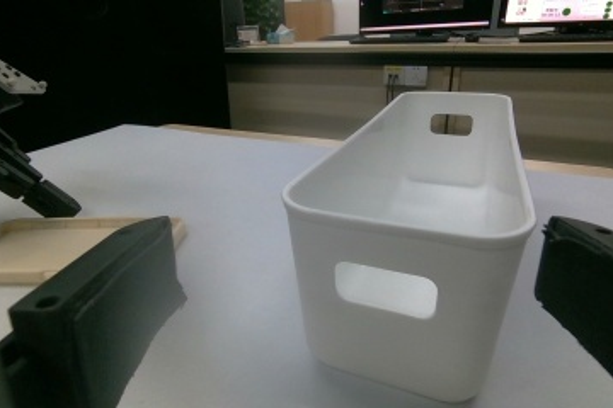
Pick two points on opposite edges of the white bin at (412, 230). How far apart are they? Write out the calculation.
Real size ≈ 9.3 cm
Opposite edges: (296, 270), (531, 230)
Apparent size = √((531 - 296)² + (270 - 230)²) = 238 px
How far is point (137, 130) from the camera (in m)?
0.650
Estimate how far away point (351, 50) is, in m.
1.198
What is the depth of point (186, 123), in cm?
160.0
